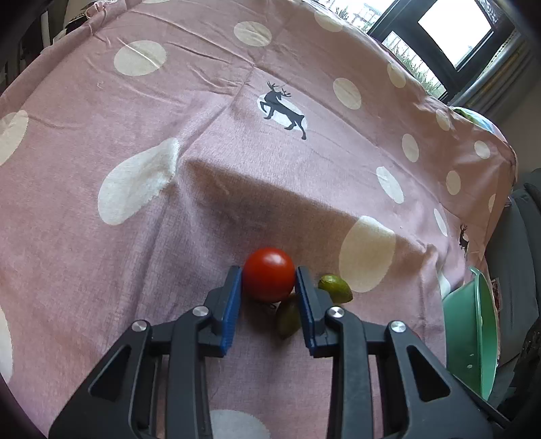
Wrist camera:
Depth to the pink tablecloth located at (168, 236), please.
About 0.095 meters.
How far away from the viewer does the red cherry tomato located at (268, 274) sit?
About 0.107 meters.
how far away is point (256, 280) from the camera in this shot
About 0.107 meters.
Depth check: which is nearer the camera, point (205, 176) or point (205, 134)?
Point (205, 176).
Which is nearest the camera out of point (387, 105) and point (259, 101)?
Point (259, 101).
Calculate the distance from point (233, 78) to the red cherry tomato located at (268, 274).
About 0.238 meters.
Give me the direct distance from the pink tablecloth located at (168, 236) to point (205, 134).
About 0.091 meters.
